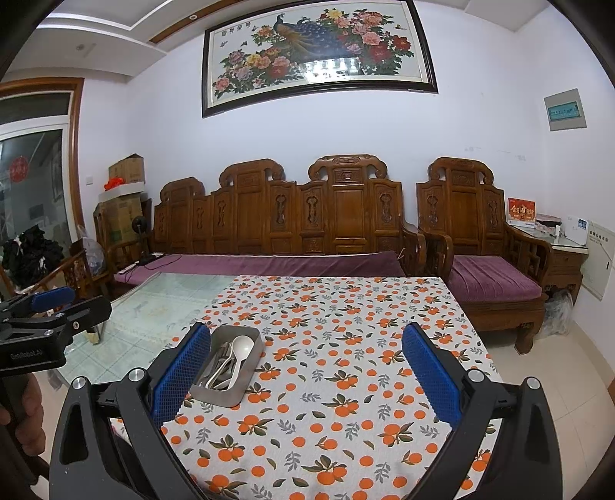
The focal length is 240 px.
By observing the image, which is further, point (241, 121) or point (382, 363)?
point (241, 121)

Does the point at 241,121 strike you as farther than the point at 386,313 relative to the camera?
Yes

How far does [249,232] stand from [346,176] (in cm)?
78.5

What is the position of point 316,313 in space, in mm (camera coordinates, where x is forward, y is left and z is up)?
(689, -31, -159)

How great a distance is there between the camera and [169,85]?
1.52 metres

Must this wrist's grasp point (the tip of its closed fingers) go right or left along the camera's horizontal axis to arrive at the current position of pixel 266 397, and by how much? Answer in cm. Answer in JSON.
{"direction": "left", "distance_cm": 7.9}

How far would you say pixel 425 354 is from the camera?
0.288ft

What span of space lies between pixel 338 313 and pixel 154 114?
97.01 inches

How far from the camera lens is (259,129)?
1531 mm

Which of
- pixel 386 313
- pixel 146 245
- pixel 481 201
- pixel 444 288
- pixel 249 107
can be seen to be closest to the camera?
pixel 386 313

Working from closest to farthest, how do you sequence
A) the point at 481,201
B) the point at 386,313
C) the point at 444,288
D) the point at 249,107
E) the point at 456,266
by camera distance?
the point at 386,313, the point at 444,288, the point at 456,266, the point at 481,201, the point at 249,107

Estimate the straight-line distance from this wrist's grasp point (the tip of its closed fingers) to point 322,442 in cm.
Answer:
31.5

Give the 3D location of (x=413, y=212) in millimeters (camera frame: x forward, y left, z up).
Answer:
(1461, -719, 317)

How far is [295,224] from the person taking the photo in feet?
5.22

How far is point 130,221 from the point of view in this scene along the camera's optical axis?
1.70 meters

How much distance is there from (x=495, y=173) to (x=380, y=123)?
2.982ft

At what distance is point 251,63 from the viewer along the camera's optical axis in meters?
1.34

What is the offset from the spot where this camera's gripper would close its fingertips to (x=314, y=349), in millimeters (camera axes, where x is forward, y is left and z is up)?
(410, -18, -179)

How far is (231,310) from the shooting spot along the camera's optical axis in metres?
0.73

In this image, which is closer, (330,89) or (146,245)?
(330,89)

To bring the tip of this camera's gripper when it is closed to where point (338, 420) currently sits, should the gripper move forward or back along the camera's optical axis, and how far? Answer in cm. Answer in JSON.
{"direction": "forward", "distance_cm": 21.4}

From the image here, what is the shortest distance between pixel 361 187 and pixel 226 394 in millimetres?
1402

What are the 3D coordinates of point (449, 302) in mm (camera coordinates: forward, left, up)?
(657, -464, -140)

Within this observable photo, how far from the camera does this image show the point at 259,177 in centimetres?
160.5

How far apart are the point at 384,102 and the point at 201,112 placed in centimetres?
143.5

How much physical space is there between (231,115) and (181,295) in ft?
4.72

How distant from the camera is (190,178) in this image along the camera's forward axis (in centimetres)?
175.0
